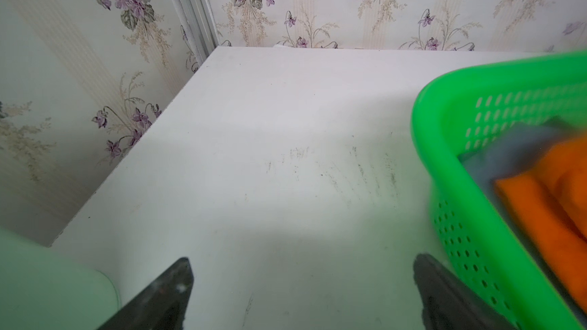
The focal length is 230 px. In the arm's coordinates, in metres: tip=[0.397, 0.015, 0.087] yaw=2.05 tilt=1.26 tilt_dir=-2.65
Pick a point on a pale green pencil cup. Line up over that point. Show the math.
Pale green pencil cup: at (38, 288)
Where the gripper would land: (310, 309)
Gap right in the picture: about -0.144 m
Gap up in the picture: about 0.000 m
Picture right, in the arm's axes = (cos(yaw), sin(yaw)) = (cos(2.05), sin(2.05)) = (-0.461, 0.887)
Picture up, in the arm's axes = (-sin(yaw), cos(yaw)) = (-0.887, -0.461)
Move = gap right * picture right + gap up * picture up = -0.144 * (-0.461, 0.887) + 0.000 * (-0.887, -0.461) = (0.066, -0.128) m
Goal = tip + move = (0.397, 0.015) + (0.066, -0.128) = (0.463, -0.113) m
Distance to move = sqrt(0.066^2 + (-0.128)^2) = 0.144 m
Lined up before the move (within 0.02 m)? 0.144 >= 0.02, so no
